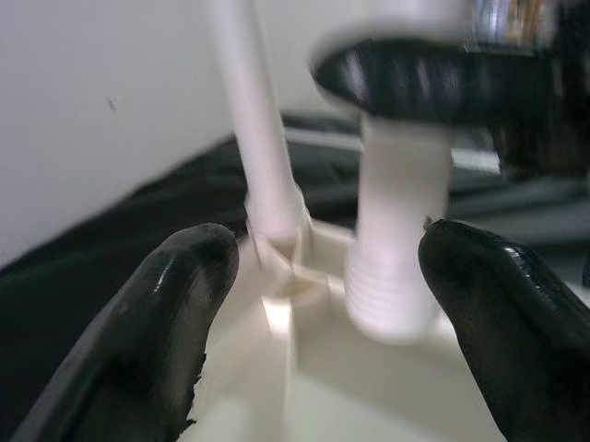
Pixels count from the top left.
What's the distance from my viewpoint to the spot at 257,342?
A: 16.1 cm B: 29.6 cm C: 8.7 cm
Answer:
B
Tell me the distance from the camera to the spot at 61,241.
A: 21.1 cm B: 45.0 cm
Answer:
B
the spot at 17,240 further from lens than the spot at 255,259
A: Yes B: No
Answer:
A
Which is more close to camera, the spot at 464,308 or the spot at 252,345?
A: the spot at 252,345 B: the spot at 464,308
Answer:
B
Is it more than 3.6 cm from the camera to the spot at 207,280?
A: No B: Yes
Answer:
B
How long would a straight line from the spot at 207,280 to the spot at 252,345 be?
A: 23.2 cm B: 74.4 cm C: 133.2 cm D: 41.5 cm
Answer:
A
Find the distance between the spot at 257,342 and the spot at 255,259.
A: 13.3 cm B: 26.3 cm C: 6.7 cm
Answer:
C
